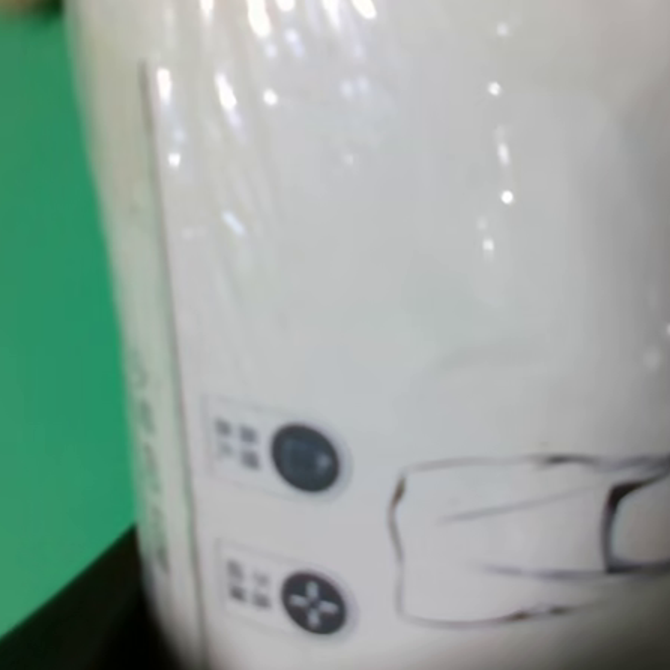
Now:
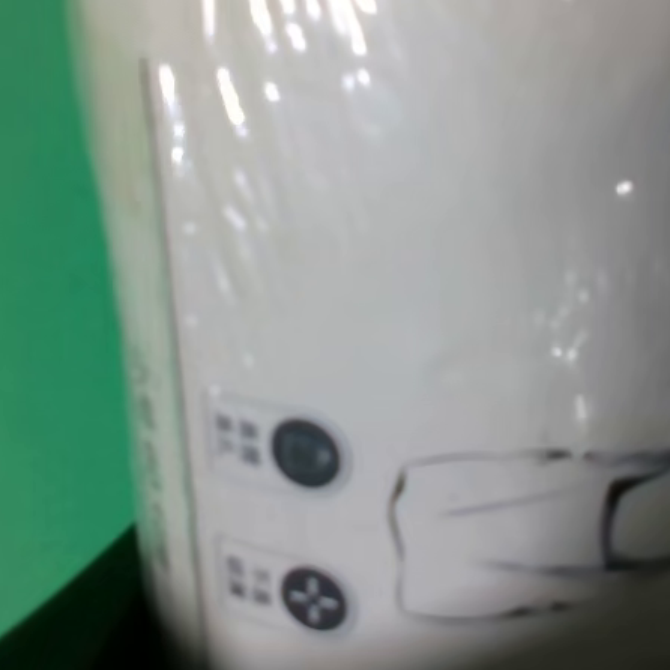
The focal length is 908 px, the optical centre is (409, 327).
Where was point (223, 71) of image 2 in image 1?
moved
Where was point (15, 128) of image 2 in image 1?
out of view
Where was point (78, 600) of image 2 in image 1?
on the gripper
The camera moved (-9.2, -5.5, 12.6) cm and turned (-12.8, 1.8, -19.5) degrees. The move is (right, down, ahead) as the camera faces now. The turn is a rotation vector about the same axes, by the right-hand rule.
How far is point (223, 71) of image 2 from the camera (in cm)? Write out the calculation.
Same point in image 1: it moved, so can't triangulate
Estimated depth ≈ 7.0 cm
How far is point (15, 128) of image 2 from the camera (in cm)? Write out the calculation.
Same point in image 1: out of view, so can't triangulate
Estimated depth ≈ 15.3 cm
